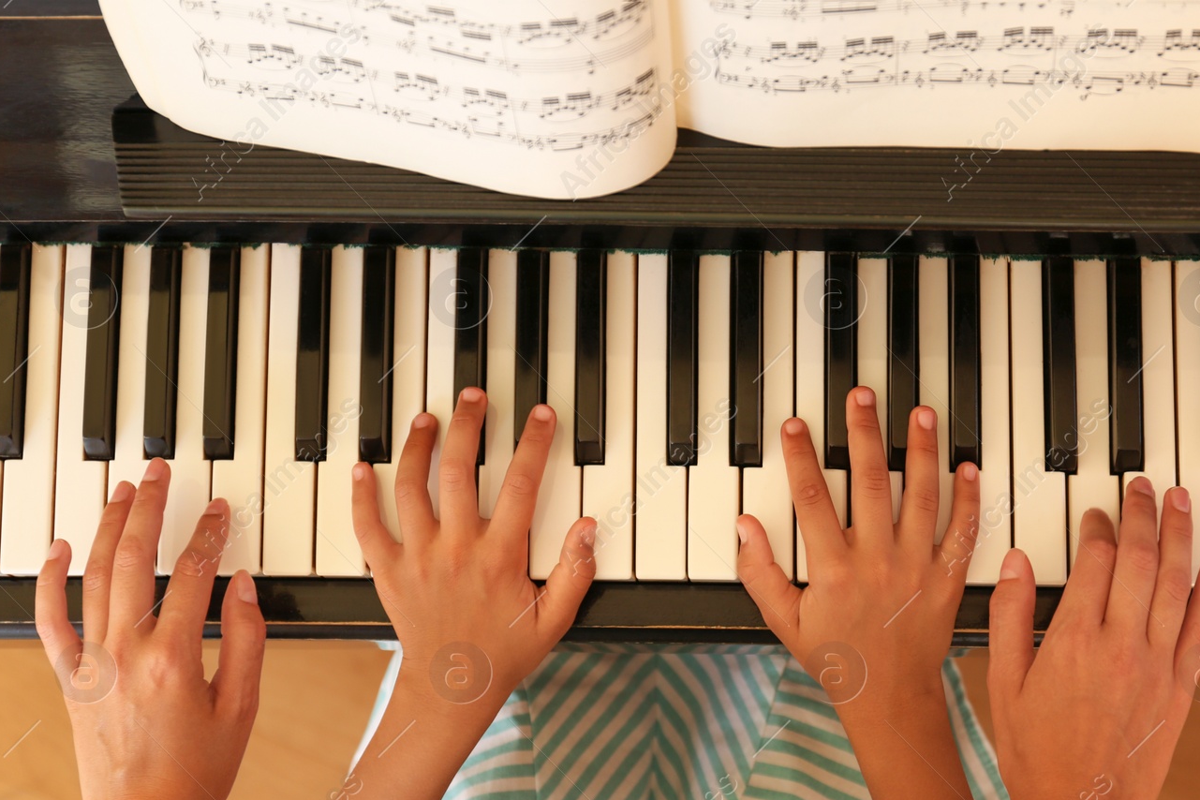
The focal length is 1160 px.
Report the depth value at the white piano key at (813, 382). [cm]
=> approximately 51.8 cm
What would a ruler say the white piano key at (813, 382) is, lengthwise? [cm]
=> approximately 14.7 cm
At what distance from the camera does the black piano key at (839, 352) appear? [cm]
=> approximately 51.6 cm
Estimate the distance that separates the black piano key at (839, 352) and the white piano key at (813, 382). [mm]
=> approximately 17 mm
